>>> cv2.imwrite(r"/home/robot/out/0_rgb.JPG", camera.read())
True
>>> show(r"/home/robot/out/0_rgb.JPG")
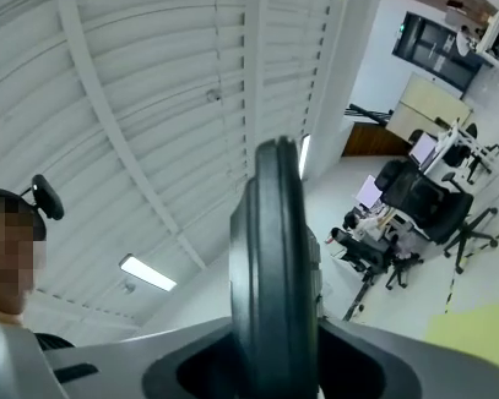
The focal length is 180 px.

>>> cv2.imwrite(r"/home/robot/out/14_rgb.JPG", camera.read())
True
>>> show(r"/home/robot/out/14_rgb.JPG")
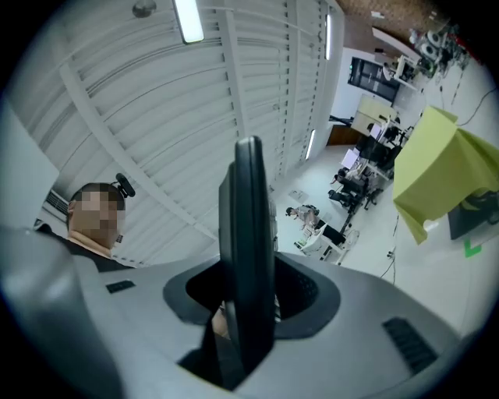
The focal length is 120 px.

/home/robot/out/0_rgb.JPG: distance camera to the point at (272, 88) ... 246 cm.
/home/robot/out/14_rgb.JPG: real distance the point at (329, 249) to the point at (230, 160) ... 357 cm.
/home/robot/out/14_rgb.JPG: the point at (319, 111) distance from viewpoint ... 333 cm.
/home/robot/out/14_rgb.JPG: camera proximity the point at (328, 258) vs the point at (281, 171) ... The point at (328, 258).
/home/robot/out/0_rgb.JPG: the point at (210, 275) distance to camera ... 349 cm.
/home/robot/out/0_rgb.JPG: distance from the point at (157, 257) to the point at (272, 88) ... 295 cm.
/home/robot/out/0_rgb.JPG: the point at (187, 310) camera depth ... 307 cm.
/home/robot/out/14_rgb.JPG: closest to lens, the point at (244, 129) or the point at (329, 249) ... The point at (244, 129).
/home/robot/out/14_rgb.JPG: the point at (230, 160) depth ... 232 cm.
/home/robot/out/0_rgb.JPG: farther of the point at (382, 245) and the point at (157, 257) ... The point at (157, 257).
